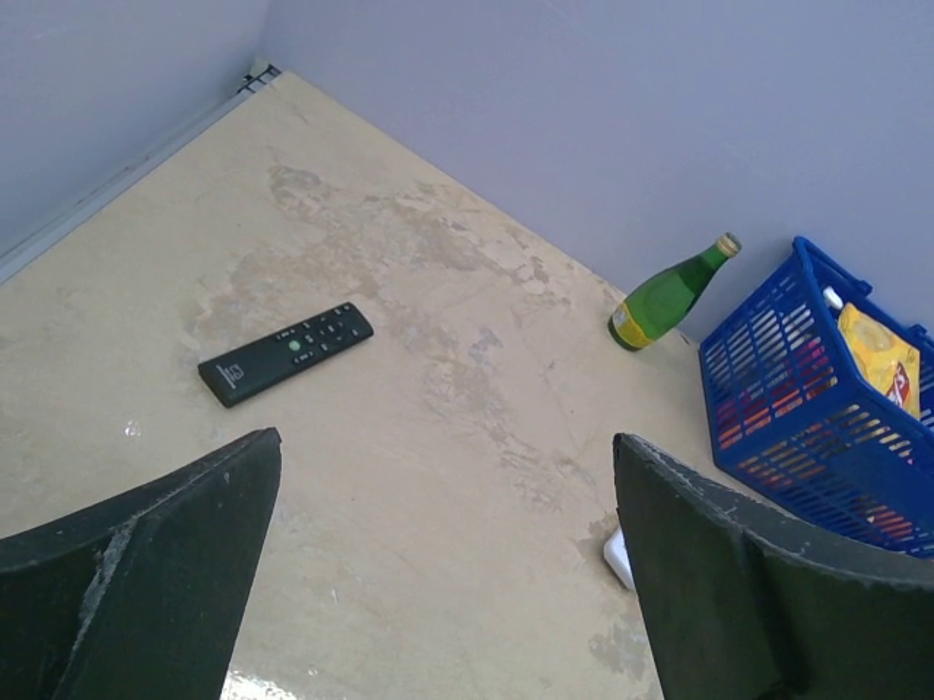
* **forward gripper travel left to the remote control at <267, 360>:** 20.5 cm
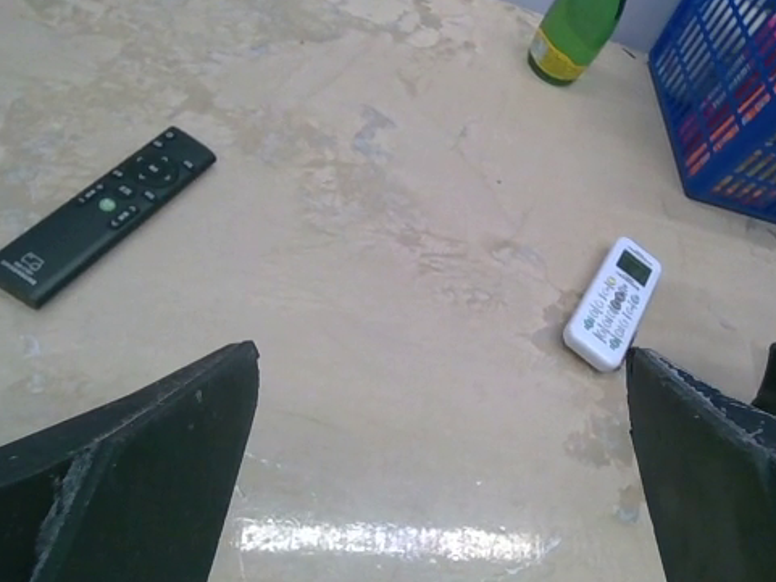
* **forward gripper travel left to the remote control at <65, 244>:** 16.8 cm
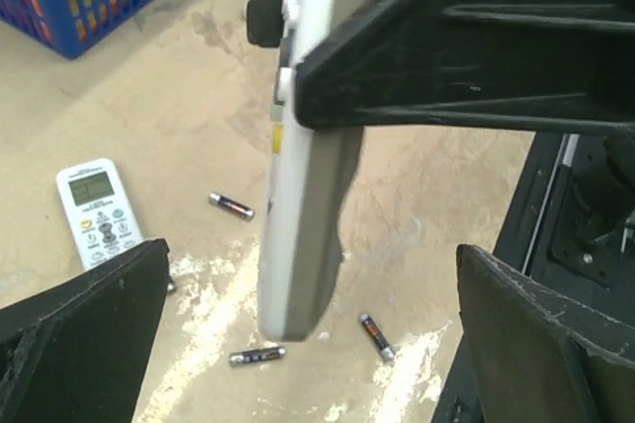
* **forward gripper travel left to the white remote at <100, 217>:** 17.0 cm
